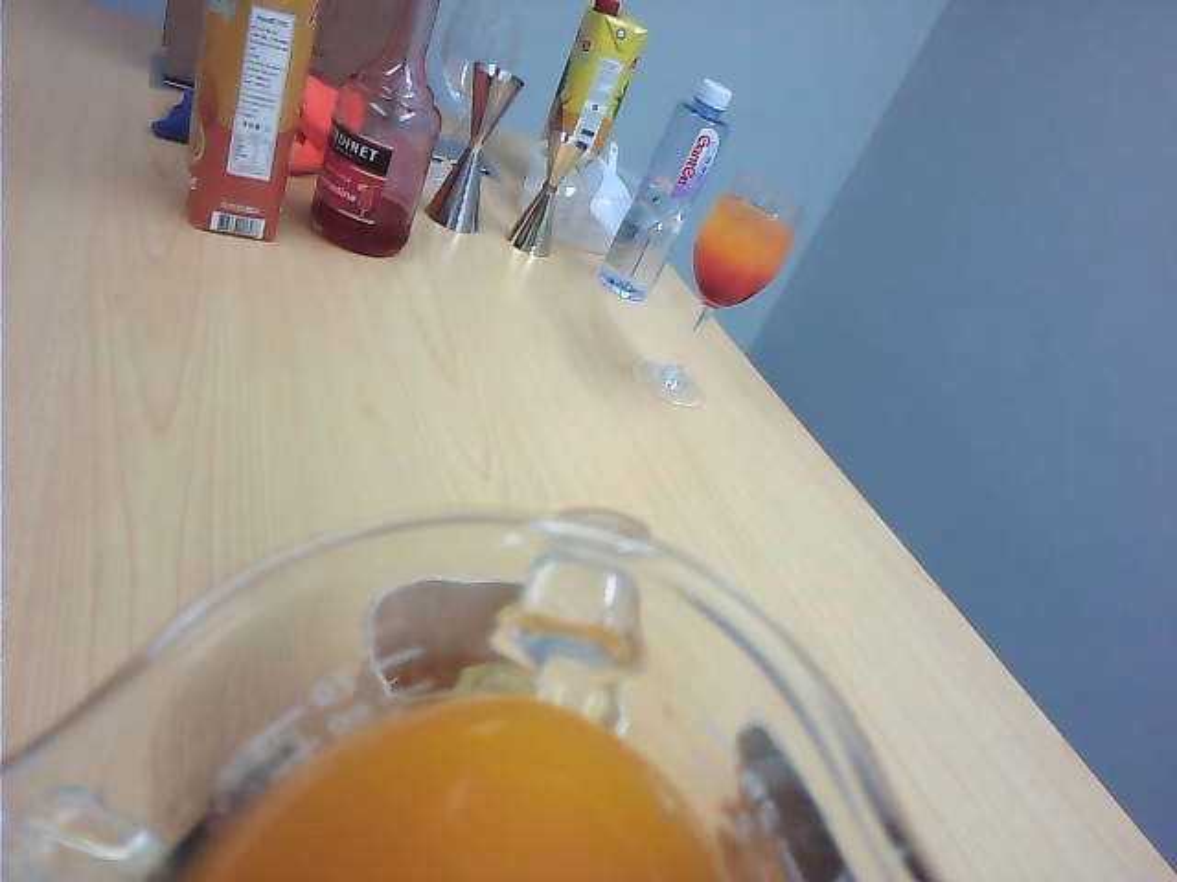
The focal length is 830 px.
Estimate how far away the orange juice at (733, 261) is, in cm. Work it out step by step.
Physical size: about 9.1 cm
Edges: (711, 306), (760, 209)
Size in pixels = sqrt((760 - 711)^2 + (306 - 209)^2) = 109 px
Distance from the camera = focal length * physical size / size in pixels = 830 * 9.1 / 109 = 69.3 cm
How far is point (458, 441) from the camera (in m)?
0.596
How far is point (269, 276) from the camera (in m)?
0.675
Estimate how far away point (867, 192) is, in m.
2.381
